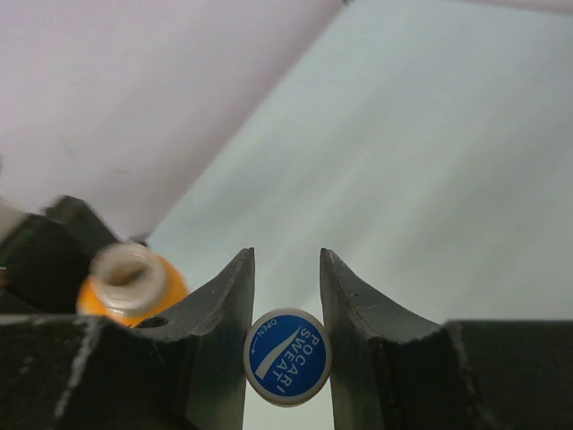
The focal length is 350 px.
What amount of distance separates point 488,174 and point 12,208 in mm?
465

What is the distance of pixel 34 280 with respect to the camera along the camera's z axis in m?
0.225

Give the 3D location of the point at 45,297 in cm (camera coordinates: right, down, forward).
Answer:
(-16.5, 5.4, 23.3)

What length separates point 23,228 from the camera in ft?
0.717

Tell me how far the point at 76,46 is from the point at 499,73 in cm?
64.3

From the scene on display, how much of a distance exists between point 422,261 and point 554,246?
13.2 centimetres

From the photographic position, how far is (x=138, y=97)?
25.72 inches

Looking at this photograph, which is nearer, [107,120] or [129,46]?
[129,46]

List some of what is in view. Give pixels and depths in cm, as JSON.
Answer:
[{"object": "small round blue-topped plastic cap", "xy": [287, 356], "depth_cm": 10.3}]

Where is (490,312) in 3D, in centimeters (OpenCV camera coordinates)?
(20.8, 9.9, 36.1)

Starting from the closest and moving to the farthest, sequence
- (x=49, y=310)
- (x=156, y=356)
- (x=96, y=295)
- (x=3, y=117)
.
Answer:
(x=156, y=356)
(x=96, y=295)
(x=49, y=310)
(x=3, y=117)

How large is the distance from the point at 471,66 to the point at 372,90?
150 mm

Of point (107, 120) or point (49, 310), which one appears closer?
point (49, 310)

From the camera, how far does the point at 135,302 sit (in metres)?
0.166

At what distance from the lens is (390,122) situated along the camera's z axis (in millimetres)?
535

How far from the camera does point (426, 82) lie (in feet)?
1.735

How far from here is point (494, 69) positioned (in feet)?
1.559

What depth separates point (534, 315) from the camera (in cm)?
34.0
